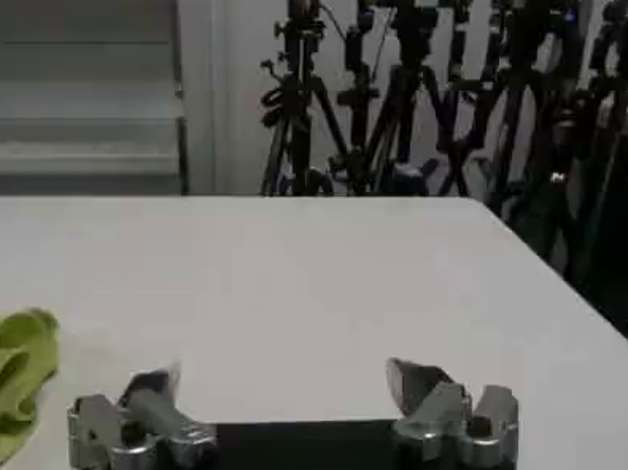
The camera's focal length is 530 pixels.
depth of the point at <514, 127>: 1.3 metres
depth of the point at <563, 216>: 1.4 metres
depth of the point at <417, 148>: 1.5 metres
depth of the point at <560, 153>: 1.3 metres
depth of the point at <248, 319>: 0.4 metres
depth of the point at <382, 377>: 0.4 metres
